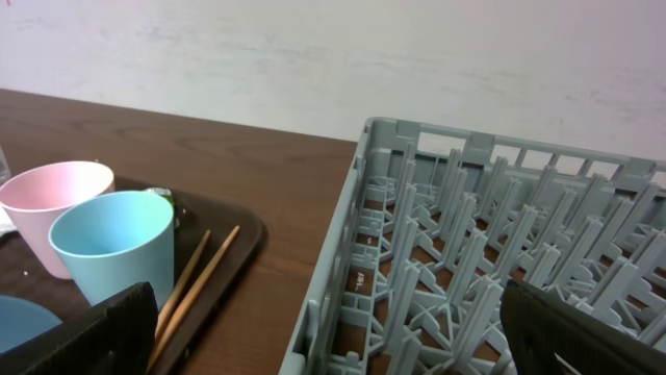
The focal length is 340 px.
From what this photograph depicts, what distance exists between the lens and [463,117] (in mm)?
564

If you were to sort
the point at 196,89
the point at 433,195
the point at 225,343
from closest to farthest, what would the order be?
the point at 225,343
the point at 433,195
the point at 196,89

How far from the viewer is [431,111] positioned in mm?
569

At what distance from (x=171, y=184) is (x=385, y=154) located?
0.287 m

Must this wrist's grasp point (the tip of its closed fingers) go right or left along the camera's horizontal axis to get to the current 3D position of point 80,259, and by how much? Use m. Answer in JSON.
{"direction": "left", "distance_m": 0.155}

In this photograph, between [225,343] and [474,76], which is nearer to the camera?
[225,343]

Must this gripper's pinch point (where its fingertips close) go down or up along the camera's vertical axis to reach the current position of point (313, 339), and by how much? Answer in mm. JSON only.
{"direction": "down", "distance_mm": 45}

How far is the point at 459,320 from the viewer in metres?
0.281

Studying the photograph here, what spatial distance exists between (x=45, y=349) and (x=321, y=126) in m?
0.573

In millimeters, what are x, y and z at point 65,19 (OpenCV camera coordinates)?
(-471, -296, 595)

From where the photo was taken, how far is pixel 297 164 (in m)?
0.526

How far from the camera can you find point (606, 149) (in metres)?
0.550

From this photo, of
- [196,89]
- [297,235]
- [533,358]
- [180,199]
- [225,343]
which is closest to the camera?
[533,358]

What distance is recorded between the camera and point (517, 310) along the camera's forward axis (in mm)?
82

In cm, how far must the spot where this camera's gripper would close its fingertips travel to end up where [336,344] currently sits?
18.9

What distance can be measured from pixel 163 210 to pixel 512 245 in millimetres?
307

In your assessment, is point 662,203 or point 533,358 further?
point 662,203

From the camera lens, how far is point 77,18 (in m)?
0.590

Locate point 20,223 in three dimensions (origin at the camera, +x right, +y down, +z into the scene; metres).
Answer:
(-0.230, 0.028, 0.248)

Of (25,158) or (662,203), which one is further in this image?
(25,158)

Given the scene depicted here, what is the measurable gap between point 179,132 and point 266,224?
0.992 feet

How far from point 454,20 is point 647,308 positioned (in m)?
0.419

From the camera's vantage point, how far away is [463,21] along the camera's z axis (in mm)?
496

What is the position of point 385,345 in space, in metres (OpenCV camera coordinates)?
(0.043, 0.121, 0.256)

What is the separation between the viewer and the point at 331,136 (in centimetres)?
62.2

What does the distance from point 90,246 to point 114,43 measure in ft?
1.654

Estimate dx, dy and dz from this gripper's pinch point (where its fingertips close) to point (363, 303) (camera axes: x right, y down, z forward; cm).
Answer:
(2.9, 6.7, 19.6)
